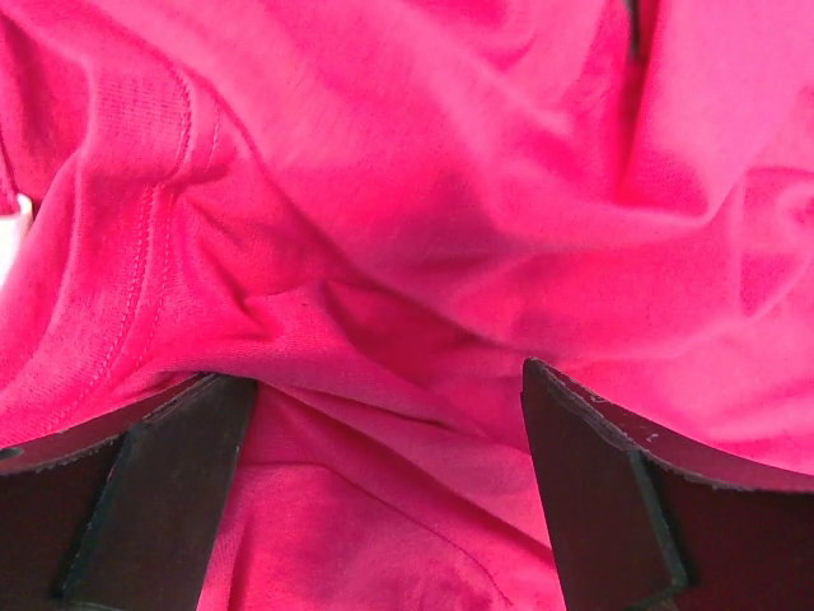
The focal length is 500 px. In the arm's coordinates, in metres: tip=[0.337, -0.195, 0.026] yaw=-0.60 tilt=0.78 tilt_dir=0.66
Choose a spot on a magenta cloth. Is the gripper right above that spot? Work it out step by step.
Magenta cloth: at (354, 204)
Spot straight below the gripper: (385, 367)
Error right in the image ~ -0.013 m
Error up in the image ~ 0.047 m
Image right, in the arm's axes = (cos(yaw), sin(yaw)) = (cos(-0.60), sin(-0.60)) = (0.825, -0.565)
Image up, in the arm's axes = (-sin(yaw), cos(yaw)) = (0.565, 0.825)
Move = error right * image right + error up * image up = -0.013 * (0.825, -0.565) + 0.047 * (0.565, 0.825) = (0.016, 0.046) m
New position = tip + move = (0.337, -0.195) + (0.016, 0.046) = (0.353, -0.149) m
Distance to move = sqrt(0.016**2 + 0.046**2) = 0.049 m
Lined up (within 0.02 m)? 0.049 >= 0.02, so no
